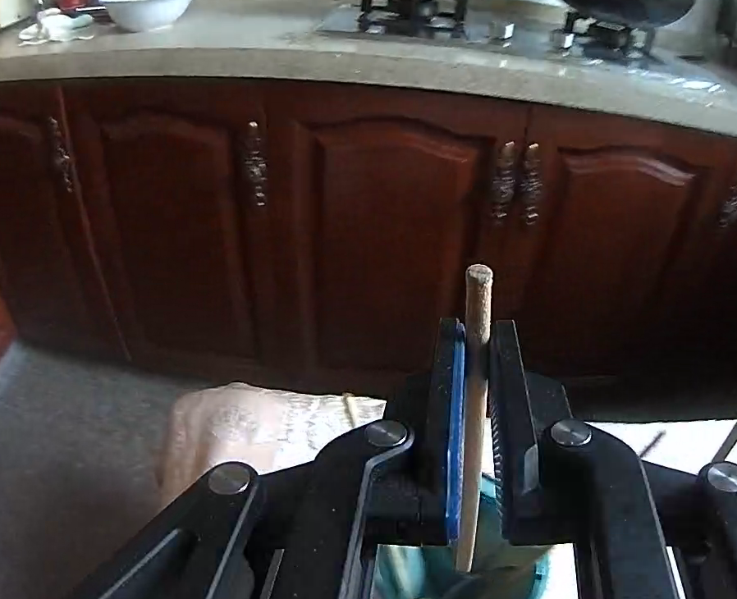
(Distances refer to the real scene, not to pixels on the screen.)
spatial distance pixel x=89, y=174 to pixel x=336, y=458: 36.6 in
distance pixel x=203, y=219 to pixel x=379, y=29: 17.4 in
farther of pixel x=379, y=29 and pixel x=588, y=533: pixel x=379, y=29
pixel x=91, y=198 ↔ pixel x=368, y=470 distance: 37.7 in
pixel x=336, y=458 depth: 3.2 in
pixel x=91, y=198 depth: 33.4 in
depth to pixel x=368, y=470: 3.1 in
